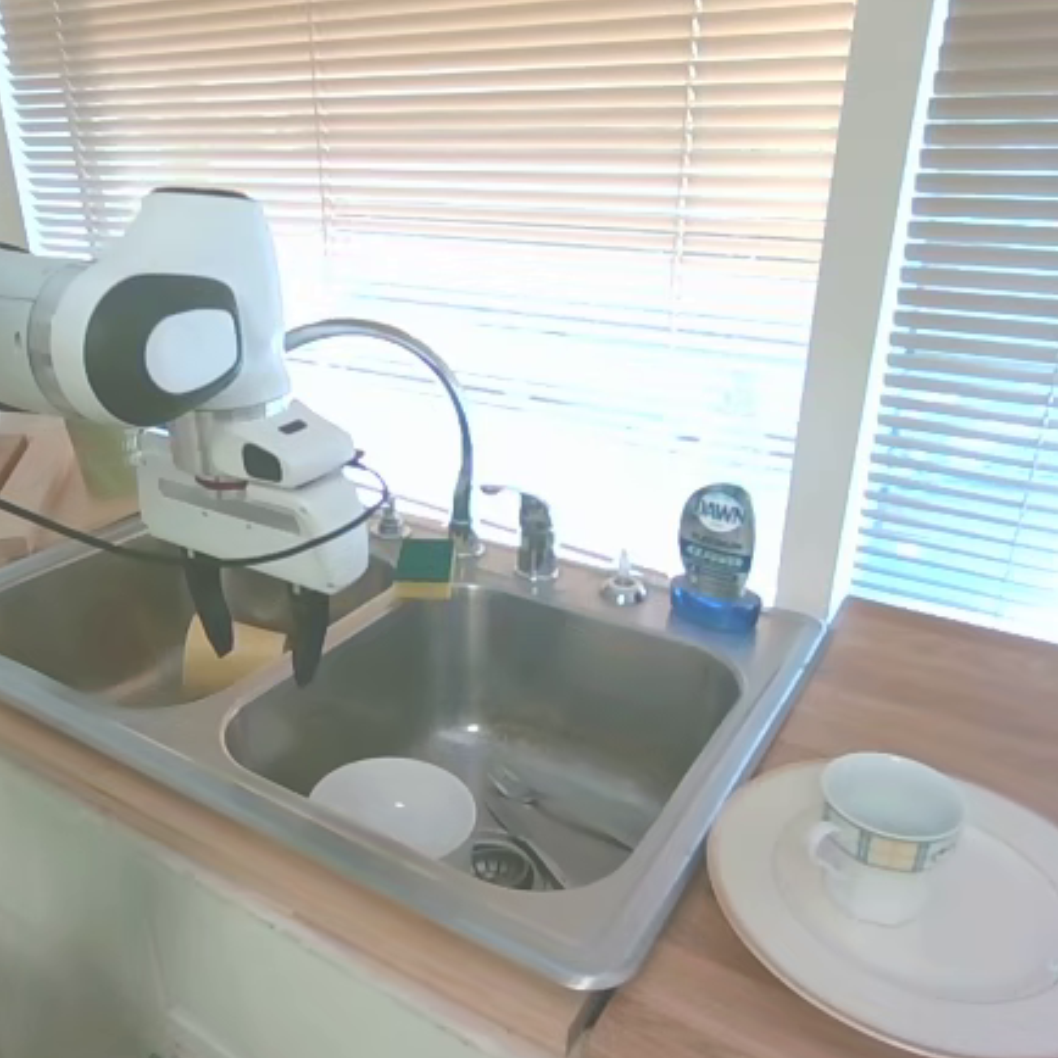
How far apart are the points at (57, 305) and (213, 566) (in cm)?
26.0
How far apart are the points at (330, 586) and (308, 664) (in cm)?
9.8
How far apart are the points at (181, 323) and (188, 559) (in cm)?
24.7
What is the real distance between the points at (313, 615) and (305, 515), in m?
0.10
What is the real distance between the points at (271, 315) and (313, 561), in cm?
16.1
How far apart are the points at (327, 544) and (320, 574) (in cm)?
2.4
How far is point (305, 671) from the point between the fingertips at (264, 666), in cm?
5.1
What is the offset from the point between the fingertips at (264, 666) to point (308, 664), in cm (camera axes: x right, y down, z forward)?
3.9, -0.6, -3.7
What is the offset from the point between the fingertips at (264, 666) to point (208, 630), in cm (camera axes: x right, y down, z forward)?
-4.6, -2.8, 0.7
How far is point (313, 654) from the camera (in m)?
0.72
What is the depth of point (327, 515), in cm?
62.6
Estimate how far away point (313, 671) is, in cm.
72.6
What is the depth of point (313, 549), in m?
0.63
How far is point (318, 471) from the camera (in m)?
0.62
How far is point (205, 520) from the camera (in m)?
0.70
